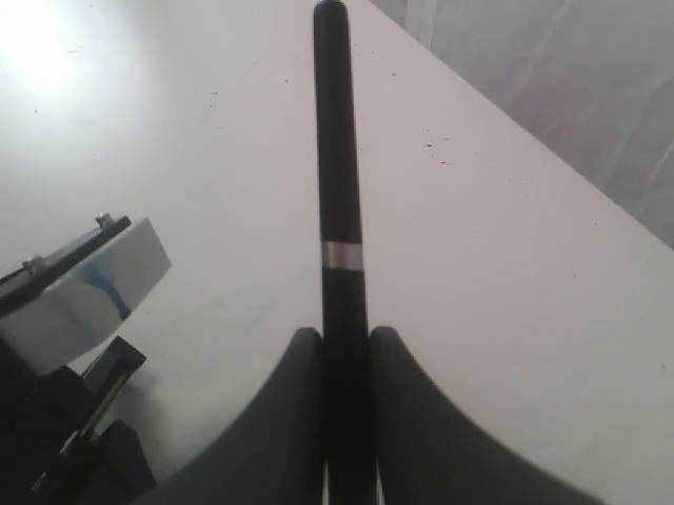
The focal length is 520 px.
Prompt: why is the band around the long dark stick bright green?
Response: the band isn't green, it's a greyish, light-coloured one.

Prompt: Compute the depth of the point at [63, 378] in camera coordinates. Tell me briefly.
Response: 0.18 m, roughly.

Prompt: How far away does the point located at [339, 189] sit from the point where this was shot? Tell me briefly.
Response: Close to 0.12 m.

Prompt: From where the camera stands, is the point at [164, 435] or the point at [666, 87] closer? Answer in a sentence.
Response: The point at [164, 435] is closest.

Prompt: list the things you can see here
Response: dark stick, gripper fingers, white-and-black device, pale surface

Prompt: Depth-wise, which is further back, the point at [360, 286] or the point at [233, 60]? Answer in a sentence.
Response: My answer is the point at [233, 60].

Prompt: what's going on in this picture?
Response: a gripper's dark fingers are around a long dark stick above a pale, speckled surface, with some white and black equipment off to the left.

